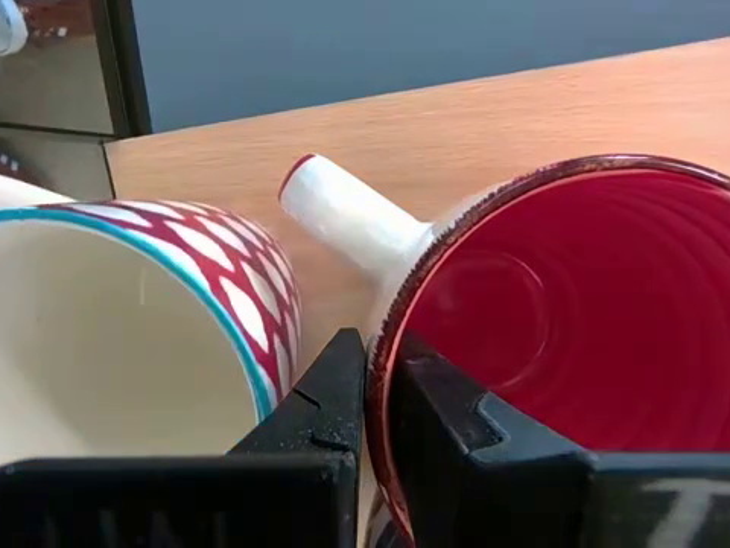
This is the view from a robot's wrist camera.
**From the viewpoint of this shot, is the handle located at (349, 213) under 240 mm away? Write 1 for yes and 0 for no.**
1

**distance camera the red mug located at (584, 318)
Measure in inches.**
It's roughly 6 in from the lens.

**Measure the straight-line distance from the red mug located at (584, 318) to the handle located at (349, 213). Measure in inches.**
It's about 3 in.

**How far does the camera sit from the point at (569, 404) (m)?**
Approximately 0.15 m.

